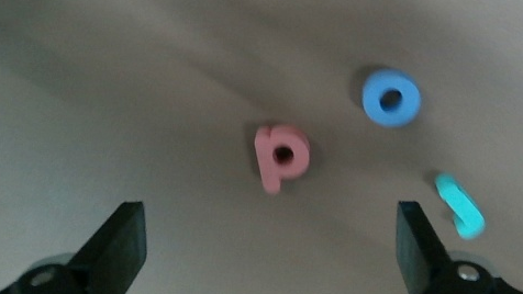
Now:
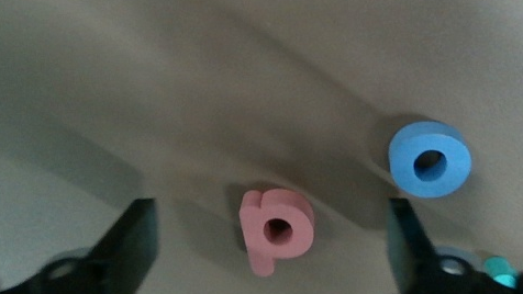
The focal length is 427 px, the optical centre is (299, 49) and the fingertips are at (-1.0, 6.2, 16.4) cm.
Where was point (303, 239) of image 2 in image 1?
[302, 162]
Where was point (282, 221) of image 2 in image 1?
[286, 148]
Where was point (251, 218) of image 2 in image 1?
[263, 147]
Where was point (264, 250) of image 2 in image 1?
[273, 172]
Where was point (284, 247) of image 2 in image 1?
[287, 168]
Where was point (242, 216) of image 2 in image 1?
[256, 145]
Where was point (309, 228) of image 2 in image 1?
[306, 153]
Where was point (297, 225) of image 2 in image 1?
[297, 151]
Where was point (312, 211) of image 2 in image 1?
[308, 140]
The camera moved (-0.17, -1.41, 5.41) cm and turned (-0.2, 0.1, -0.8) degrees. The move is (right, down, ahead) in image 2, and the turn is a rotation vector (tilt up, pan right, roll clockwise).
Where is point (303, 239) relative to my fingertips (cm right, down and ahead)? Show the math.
In image 1: (302, 162)
Lens distortion: small
Without the rotation = (302, 162) rotated by (0.2, -0.1, 0.8) degrees = (300, 160)
Parallax in y = 160 - 239 = -79 px
Pixels from centre = 160 - 49 = 111 px
Depth = (focal length · move down - pixels from centre · move ahead) / parallax = (427 · (-1.41) - 111 · 5.41) / (-79) = (-602.07 - 600.51) / (-79) = -1202.58 / (-79) = 15.2 cm
Right of the camera = (x - centre x) · depth / focal length = (303 - 299) · 15.2 / 427 = 0.1 cm
Down from the camera = (y - centre y) · depth / focal length = (239 - 49) · 15.2 / 427 = 6.8 cm
From the fingertips = (right, down, depth) - fingertips = (0.1, 6.8, 15.2) - (-1.0, 6.2, 16.4) = (1.1, 0.6, -1.2) cm
Between the fingers? yes
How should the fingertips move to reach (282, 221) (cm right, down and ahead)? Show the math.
In image 1: (286, 148)
Lens distortion: small
Without the rotation = (286, 148) rotated by (0.2, -0.1, 0.8) degrees = (284, 146)
Parallax in y = 146 - 221 = -75 px
Pixels from centre = 146 - 49 = 97 px
Depth = (focal length · move down - pixels from centre · move ahead) / parallax = (427 · (-1.41) - 97 · 5.41) / (-75) = (-602.07 - 524.77) / (-75) = -1126.84 / (-75) = 15.0 cm
Right of the camera = (x - centre x) · depth / focal length = (282 - 299) · 15.0 / 427 = -0.6 cm
Down from the camera = (y - centre y) · depth / focal length = (221 - 49) · 15.0 / 427 = 6.0 cm
From the fingertips = (right, down, depth) - fingertips = (-0.6, 6.0, 15.0) - (-1.0, 6.2, 16.4) = (0.4, -0.2, -1.4) cm
Between the fingers? yes
